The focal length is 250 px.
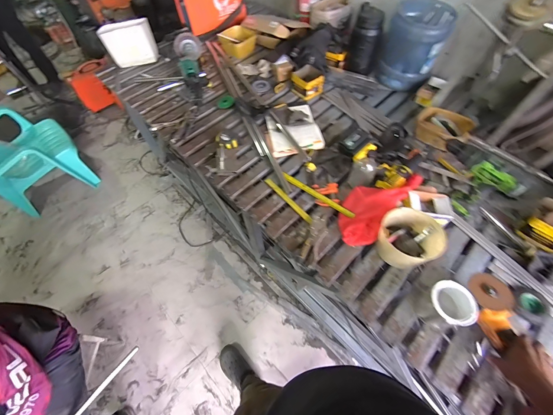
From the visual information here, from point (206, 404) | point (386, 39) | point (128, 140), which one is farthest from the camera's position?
point (128, 140)

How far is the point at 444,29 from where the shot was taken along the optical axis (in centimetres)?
99.7

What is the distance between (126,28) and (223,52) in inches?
18.74

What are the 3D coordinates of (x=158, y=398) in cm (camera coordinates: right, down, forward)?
(-60.4, 98.0, 133.1)

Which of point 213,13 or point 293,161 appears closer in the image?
point 293,161

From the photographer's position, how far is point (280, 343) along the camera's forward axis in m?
1.43

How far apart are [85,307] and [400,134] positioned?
1.95 m

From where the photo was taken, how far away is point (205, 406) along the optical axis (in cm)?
130.8

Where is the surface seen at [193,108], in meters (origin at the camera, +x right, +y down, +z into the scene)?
(-0.395, -0.475, 1.213)

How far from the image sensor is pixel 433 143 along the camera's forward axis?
1.00 meters

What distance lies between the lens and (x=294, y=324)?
1.48 meters

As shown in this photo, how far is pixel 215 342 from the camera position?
1451 millimetres

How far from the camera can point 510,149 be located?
95.5 centimetres

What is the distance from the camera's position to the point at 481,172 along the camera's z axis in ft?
2.36

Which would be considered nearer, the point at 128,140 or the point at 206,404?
the point at 206,404

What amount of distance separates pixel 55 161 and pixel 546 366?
243.8 centimetres

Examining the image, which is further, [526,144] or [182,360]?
[182,360]

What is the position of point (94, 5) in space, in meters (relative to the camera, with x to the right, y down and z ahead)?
(-1.162, -1.295, 1.615)

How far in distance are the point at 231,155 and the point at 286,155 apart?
0.22 metres

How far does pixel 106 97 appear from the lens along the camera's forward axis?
2273 millimetres

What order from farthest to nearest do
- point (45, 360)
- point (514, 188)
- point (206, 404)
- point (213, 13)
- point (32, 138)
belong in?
1. point (32, 138)
2. point (213, 13)
3. point (206, 404)
4. point (45, 360)
5. point (514, 188)

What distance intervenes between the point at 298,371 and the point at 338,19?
6.271ft

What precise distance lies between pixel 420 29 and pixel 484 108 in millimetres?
495
